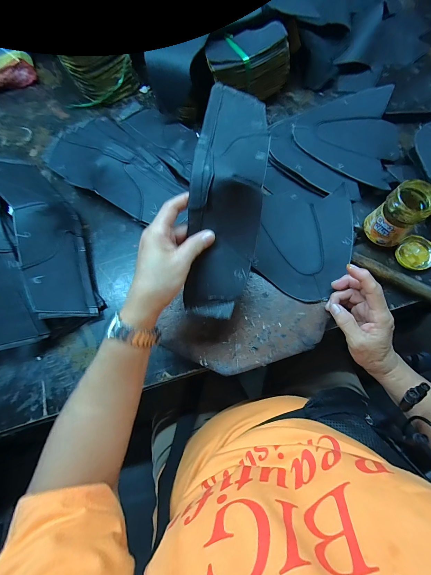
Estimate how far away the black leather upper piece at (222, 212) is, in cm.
31.3
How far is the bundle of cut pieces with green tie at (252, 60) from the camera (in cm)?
45.9
